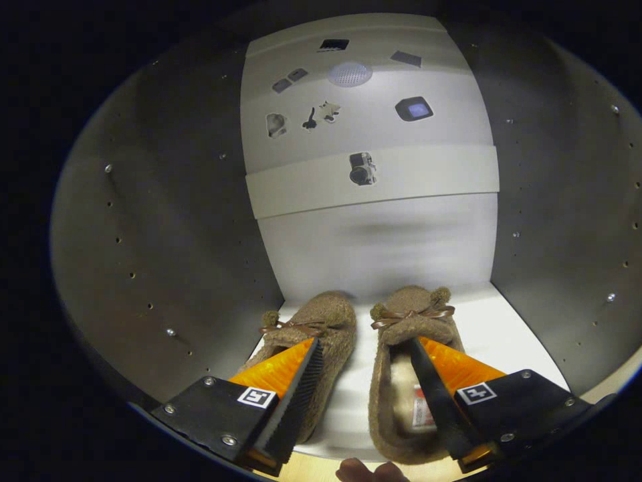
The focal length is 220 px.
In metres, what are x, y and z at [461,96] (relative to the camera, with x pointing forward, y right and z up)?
(0.185, 0.170, 0.232)

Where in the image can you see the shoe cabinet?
[154, 221]

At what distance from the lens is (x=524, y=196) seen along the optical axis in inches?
6.16

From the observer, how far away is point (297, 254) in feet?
1.047

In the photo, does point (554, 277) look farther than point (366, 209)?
No

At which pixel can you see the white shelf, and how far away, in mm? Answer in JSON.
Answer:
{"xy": [507, 335], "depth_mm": 155}

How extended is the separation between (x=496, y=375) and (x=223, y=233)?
0.284 m

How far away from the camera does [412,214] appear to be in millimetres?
260

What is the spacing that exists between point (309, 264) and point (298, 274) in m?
0.028

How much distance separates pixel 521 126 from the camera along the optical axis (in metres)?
0.120

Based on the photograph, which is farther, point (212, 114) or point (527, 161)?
point (212, 114)

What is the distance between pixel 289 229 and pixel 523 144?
1.048 ft

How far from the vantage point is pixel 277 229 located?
313 millimetres

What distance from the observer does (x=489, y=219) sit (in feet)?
0.766

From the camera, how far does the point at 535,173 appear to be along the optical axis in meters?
0.126

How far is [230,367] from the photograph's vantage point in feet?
0.630

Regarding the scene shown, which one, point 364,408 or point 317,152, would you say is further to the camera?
point 317,152

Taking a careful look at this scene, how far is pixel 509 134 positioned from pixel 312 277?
13.78 inches

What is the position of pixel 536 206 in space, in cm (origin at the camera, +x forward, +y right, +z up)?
(13.7, 21.1, 4.5)

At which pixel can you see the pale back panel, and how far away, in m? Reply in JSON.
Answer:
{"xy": [381, 248], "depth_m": 0.286}
